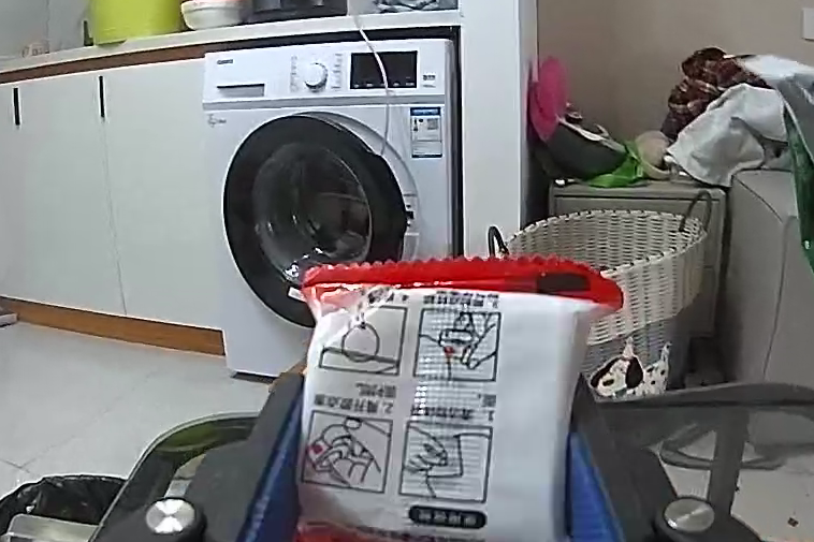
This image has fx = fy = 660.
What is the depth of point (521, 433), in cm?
9.9
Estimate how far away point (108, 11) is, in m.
1.575
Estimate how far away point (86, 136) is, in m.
1.673
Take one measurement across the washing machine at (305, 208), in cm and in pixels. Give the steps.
Real size: about 54.3 cm
Edge pixels: (221, 212), (457, 202)
Apparent size = sqrt((457 - 221)^2 + (212 - 202)^2) = 236 px
